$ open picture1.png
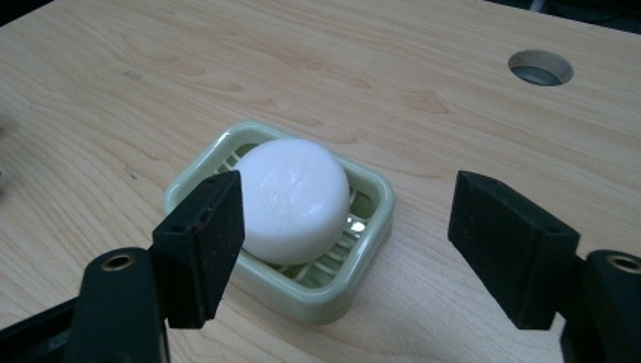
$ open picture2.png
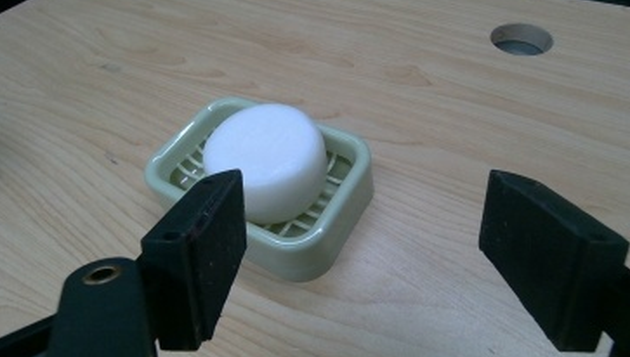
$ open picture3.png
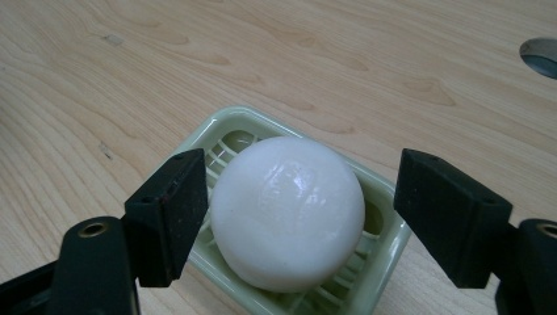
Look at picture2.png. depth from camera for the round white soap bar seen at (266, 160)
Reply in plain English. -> Somewhere near 193 mm.
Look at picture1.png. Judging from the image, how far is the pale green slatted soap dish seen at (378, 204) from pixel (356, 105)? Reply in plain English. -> Estimated: 113 mm.
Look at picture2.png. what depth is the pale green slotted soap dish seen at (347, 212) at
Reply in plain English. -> I'd estimate 202 mm.
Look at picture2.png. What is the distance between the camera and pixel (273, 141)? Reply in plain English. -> I'd estimate 199 mm.
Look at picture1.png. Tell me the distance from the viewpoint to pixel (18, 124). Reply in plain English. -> The camera is 290 mm from pixel (18, 124).
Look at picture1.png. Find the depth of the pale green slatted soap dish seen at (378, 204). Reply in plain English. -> Close to 183 mm.
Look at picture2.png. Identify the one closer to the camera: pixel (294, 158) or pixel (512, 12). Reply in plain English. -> Pixel (294, 158) sits closer.
